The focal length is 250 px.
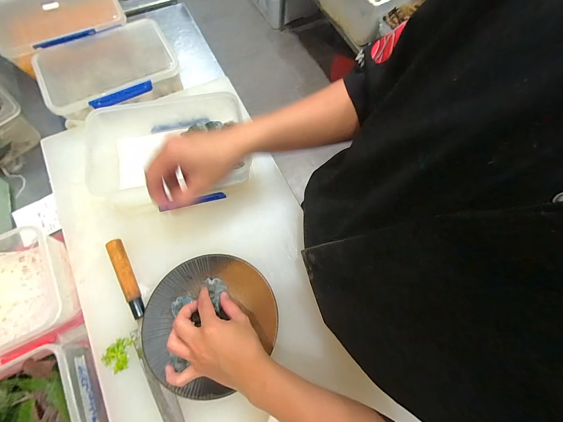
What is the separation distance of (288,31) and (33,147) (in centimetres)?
187.3

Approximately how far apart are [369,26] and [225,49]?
1.037 m

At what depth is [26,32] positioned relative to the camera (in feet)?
1.716

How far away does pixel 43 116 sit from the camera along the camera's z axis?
0.557 m

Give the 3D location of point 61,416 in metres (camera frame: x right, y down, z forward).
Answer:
(-0.302, 0.283, 0.349)

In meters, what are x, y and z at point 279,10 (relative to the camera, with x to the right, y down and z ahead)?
(-0.016, -1.425, 1.800)

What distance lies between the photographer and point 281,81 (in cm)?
170.2

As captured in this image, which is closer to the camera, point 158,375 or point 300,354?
point 158,375

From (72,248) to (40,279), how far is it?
0.069m

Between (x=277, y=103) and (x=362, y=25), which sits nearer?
(x=362, y=25)

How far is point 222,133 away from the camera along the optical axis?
305 mm

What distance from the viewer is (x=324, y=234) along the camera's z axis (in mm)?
356

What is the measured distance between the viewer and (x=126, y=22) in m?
0.542

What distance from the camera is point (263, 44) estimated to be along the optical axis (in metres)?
1.815

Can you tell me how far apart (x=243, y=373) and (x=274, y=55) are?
1.961m

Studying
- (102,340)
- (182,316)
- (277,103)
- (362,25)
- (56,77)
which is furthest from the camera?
(277,103)

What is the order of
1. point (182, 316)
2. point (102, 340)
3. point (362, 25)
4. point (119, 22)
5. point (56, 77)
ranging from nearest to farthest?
1. point (182, 316)
2. point (102, 340)
3. point (56, 77)
4. point (119, 22)
5. point (362, 25)

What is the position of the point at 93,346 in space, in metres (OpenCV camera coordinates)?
(-0.288, 0.207, 0.389)

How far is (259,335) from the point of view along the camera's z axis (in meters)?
0.381

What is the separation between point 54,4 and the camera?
1.802ft

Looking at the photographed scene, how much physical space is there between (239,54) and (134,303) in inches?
72.94

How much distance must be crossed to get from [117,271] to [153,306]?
8.6 centimetres

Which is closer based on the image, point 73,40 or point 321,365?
point 321,365
